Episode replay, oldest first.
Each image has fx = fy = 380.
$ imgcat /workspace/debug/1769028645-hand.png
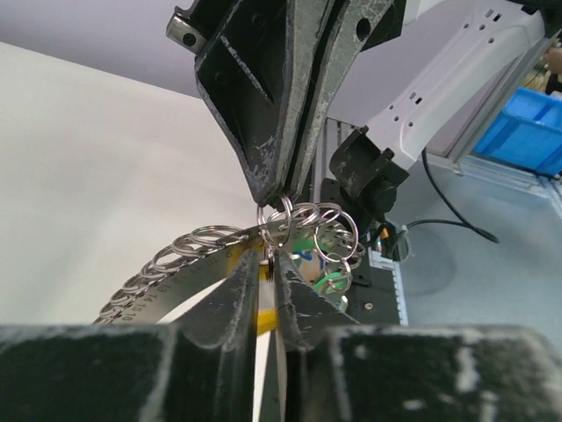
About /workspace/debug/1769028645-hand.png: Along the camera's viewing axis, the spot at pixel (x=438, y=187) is 715 mm out.
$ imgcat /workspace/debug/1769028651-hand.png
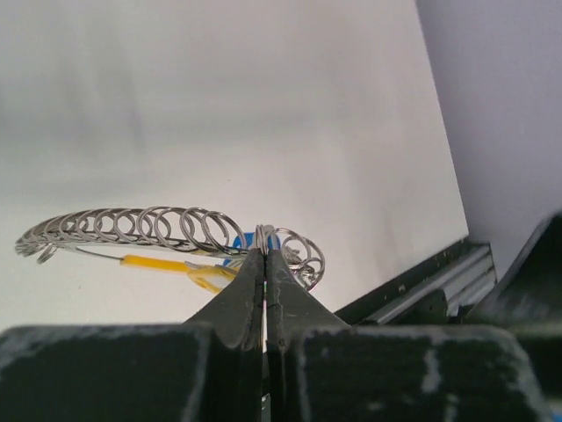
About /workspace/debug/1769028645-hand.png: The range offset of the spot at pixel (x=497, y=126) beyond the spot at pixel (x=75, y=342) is 763 mm.
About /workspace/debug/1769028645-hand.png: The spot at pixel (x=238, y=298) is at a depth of 95 mm.
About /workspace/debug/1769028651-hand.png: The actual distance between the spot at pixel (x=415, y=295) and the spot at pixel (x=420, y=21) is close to 530 mm.
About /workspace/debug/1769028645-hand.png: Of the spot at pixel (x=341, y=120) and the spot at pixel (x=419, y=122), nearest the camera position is the spot at pixel (x=419, y=122).
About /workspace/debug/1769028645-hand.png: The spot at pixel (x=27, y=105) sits 576 mm from the camera.
